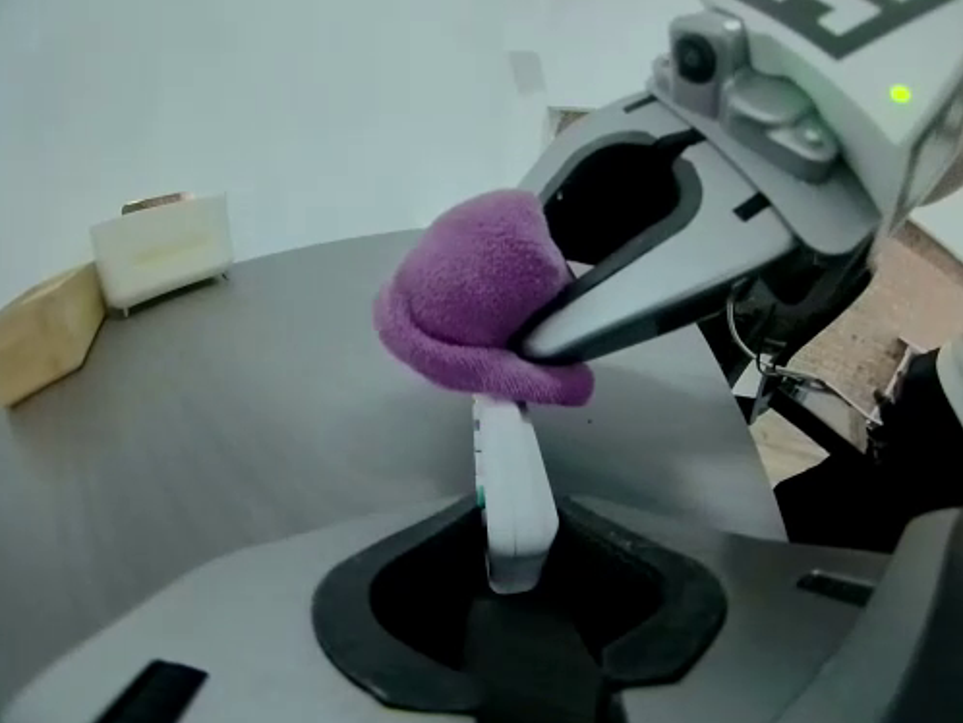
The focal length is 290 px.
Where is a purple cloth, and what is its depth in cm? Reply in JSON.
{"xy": [488, 267], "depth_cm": 7.9}
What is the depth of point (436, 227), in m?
0.086
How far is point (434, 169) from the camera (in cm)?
88.0
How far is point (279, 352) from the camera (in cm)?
19.6
